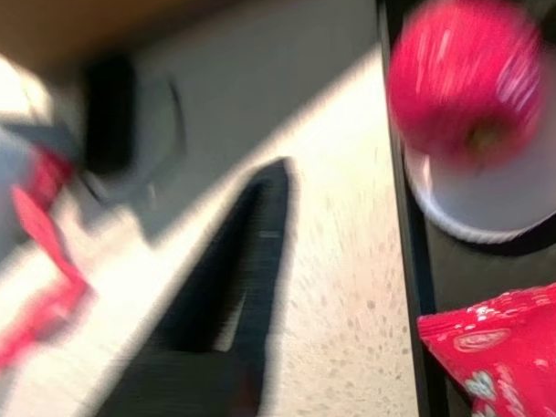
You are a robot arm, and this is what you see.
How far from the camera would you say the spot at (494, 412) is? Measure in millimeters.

Depth: 238 millimeters.

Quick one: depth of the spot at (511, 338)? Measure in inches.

Around 9.9 inches.

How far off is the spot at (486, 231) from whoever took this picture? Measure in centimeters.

Close to 30.3 centimeters.

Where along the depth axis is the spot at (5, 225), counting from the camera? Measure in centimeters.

It's roughly 50.4 centimeters from the lens.

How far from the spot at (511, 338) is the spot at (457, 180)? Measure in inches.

My estimate is 4.1 inches.

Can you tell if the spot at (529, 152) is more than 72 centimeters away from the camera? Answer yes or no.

No

